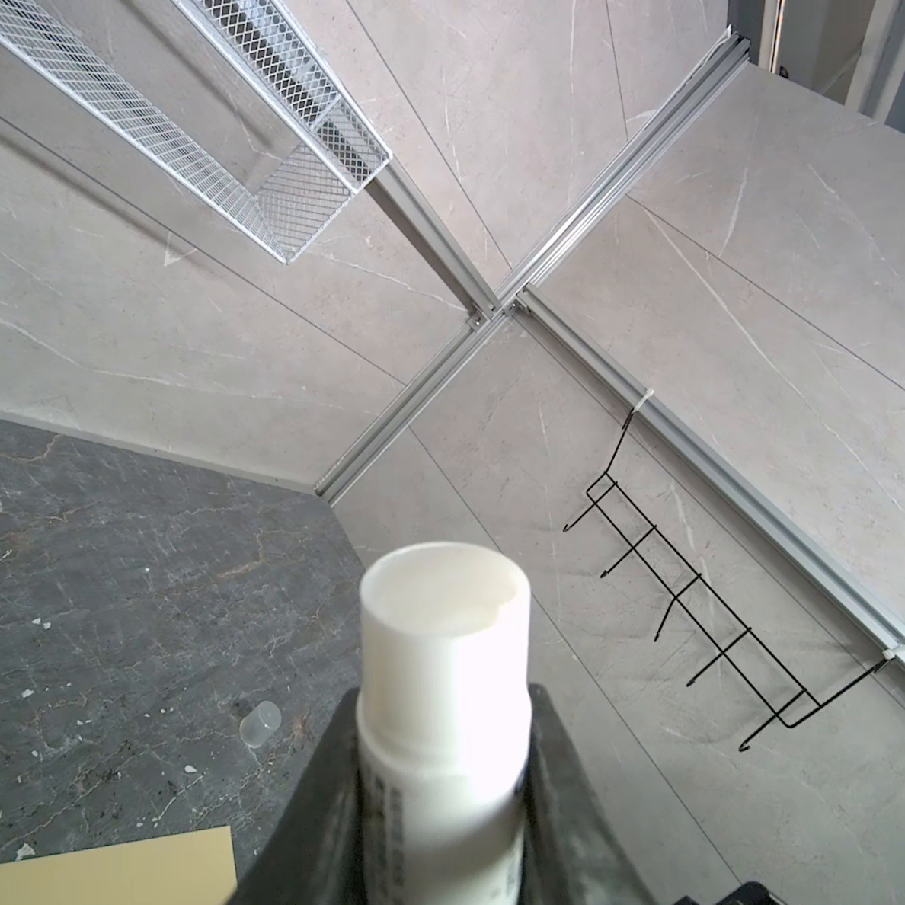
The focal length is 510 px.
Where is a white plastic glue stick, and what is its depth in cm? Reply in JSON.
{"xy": [444, 712], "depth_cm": 6.2}
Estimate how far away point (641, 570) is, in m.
0.688
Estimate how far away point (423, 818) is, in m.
0.064
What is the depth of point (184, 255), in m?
0.516
